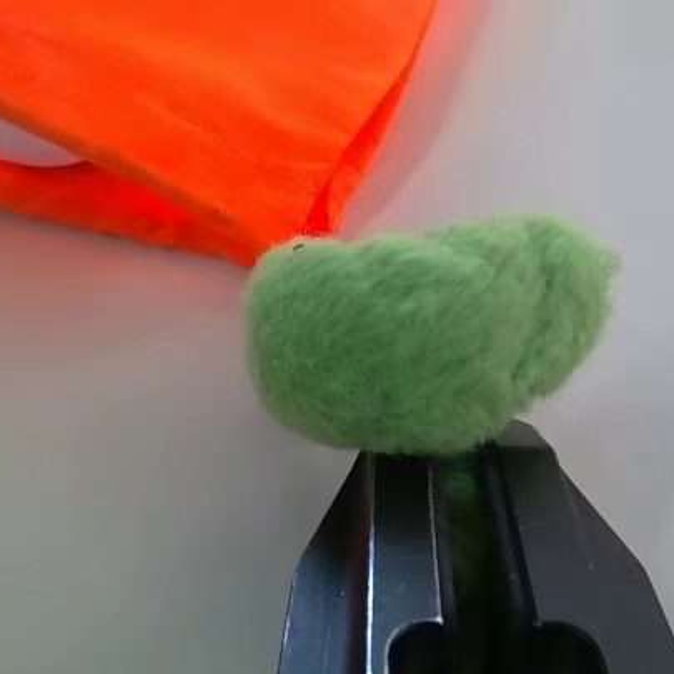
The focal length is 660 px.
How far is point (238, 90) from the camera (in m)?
0.142
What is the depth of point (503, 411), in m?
0.073
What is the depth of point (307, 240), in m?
0.076
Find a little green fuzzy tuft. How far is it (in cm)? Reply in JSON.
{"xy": [430, 333], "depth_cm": 6.7}
